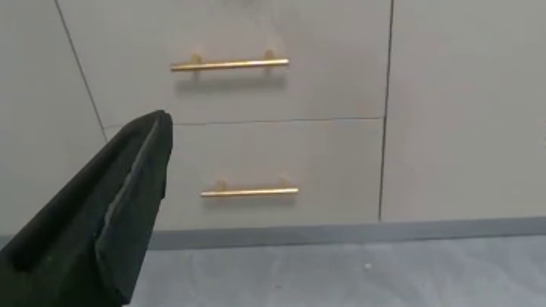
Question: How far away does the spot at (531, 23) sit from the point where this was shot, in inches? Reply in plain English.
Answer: The spot at (531, 23) appears at a camera distance of 25.1 inches.

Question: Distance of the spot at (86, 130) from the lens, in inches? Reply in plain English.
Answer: In this image, the depth of the spot at (86, 130) is roughly 30.8 inches.

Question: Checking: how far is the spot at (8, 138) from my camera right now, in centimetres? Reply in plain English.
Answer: In this image, the depth of the spot at (8, 138) is roughly 80.4 centimetres.

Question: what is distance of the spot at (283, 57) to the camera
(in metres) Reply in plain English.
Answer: Seen from the camera, the spot at (283, 57) lies at a depth of 0.685 metres.

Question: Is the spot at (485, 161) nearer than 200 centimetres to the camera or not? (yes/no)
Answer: Yes.

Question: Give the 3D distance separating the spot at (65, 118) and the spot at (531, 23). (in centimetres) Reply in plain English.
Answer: From the spot at (65, 118) to the spot at (531, 23) it is 67.6 centimetres.

